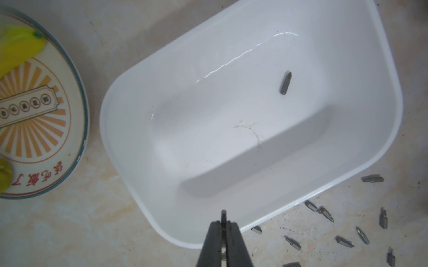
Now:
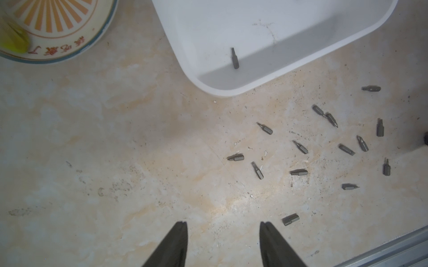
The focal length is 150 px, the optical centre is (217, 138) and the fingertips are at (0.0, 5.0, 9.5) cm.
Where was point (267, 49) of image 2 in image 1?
[251, 151]
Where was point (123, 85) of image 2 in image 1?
[106, 196]
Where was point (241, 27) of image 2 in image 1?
[221, 131]
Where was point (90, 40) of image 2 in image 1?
[68, 169]
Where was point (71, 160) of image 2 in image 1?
[67, 266]
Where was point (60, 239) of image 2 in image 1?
out of view
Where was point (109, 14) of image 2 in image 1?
[83, 141]
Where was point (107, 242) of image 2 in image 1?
out of view
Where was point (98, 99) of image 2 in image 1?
[85, 211]
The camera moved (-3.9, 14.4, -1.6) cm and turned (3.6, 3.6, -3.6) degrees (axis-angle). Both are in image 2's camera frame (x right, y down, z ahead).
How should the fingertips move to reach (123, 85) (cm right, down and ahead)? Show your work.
In image 1: (106, 196)
Lens distortion: small
With the camera's turn undone = (106, 196) rotated by (-3.6, -3.6, 3.6) degrees = (83, 202)
Shift in y = 202 − 85 = 117 px
Pixels from centre = 202 − 138 = 64 px
Depth = (focal length × move down − pixels from centre × move ahead) / shift = (150 × 14.4 − 64 × (-1.6)) / 117 = (2160 − (-102.4)) / 117 = 2262.4 / 117 = 19.3 cm
Right of the camera ≈ -12.1 cm
Down from the camera ≈ -6.4 cm
From the fingertips = (right, down, depth) − fingertips = (-12.1, -6.4, 19.3) − (0.0, 5.0, 9.5) = (-12.1, -11.4, 9.8) cm
Would the fingertips close on that exact spot? no
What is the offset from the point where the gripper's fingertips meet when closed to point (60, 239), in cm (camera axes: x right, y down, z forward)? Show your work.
In image 1: out of view, so can't triangulate
Estimated depth ≈ 21.4 cm
Right of the camera ≈ -22.5 cm
Down from the camera ≈ 13.6 cm
From the fingertips = (right, down, depth) − fingertips = (-22.5, 13.6, 21.4) − (0.0, 5.0, 9.5) = (-22.5, 8.6, 11.9) cm
Would the fingertips close on that exact spot? no
